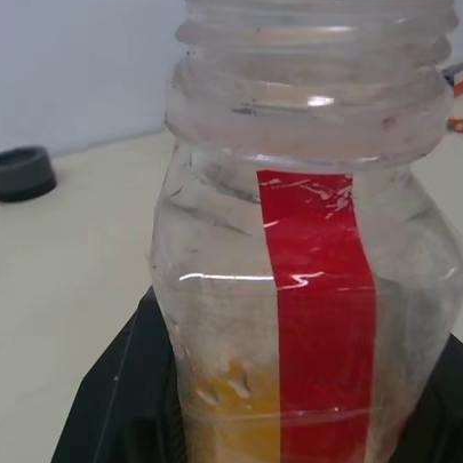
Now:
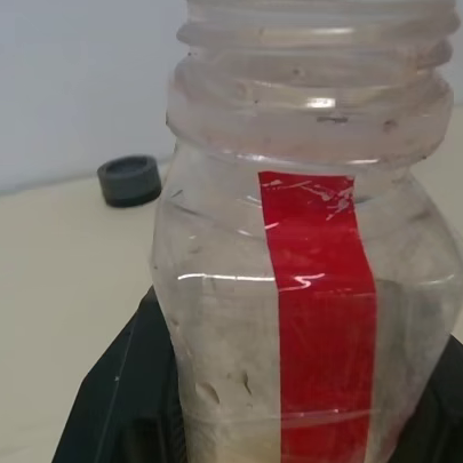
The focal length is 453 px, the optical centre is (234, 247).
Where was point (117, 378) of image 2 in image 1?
on the gripper
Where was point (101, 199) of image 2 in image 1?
out of view
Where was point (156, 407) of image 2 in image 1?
on the gripper
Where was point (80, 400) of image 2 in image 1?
on the gripper
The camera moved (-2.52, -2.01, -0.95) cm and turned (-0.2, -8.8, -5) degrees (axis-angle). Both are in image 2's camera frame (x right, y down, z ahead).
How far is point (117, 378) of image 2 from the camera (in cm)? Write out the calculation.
Same point in image 1: it moves with the camera, so can't triangulate
Depth ≈ 6.5 cm
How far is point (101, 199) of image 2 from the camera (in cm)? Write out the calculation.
Same point in image 1: out of view, so can't triangulate
Depth ≈ 49.9 cm
